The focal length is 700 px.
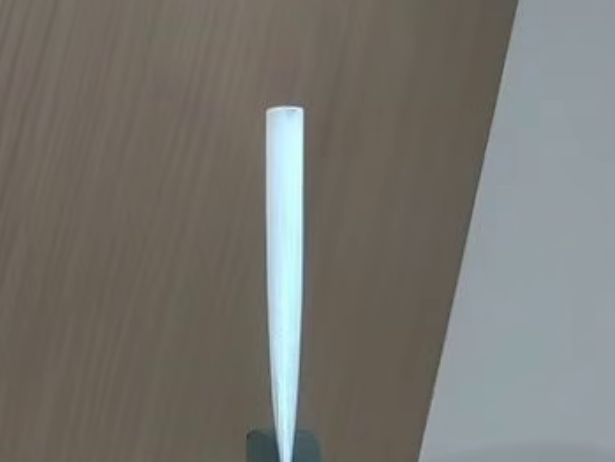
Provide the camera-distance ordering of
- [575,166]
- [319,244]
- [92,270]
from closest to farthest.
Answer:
[92,270]
[319,244]
[575,166]

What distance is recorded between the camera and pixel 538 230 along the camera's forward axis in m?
0.63

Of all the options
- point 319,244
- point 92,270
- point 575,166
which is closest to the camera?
point 92,270

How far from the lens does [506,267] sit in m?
0.65

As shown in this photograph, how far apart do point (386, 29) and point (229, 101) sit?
17.9 centimetres

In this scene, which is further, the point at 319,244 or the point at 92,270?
the point at 319,244

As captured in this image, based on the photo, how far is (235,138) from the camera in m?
0.44

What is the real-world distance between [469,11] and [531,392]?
13.64 inches

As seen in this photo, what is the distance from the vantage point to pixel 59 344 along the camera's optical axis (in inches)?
13.71

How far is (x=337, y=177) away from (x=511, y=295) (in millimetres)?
216

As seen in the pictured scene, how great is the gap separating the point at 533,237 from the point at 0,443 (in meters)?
0.48

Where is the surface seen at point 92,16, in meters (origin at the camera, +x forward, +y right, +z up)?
(0.342, -0.105, 0.104)

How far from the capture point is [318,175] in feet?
1.69

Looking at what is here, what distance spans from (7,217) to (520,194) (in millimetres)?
468

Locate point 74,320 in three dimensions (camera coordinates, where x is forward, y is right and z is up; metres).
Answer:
(0.355, -0.123, -0.047)

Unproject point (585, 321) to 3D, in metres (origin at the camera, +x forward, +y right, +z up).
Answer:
(0.593, 0.232, -0.077)

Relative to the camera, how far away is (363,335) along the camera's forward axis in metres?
0.60

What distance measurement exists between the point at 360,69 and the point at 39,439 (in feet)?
1.14

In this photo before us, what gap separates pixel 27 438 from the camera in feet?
1.10

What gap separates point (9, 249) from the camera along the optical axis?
1.044 ft

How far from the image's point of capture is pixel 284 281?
166 millimetres

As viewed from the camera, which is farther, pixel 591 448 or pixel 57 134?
pixel 591 448

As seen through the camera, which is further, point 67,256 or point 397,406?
point 397,406
